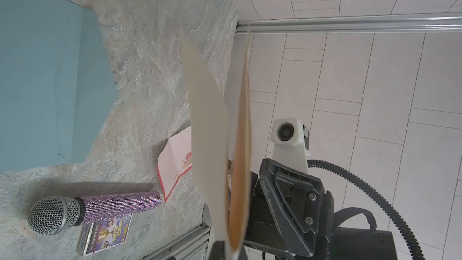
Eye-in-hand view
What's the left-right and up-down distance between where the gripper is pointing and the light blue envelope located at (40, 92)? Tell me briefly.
0.251 m to the left and 0.001 m up.
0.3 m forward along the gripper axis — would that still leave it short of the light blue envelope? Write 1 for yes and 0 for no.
0
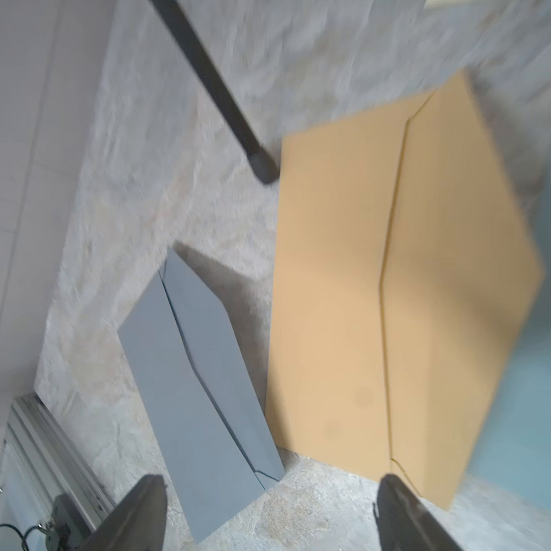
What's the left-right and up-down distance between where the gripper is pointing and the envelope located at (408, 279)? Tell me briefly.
0.083 m to the right and 0.009 m up.
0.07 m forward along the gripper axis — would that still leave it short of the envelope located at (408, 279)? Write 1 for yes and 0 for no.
1
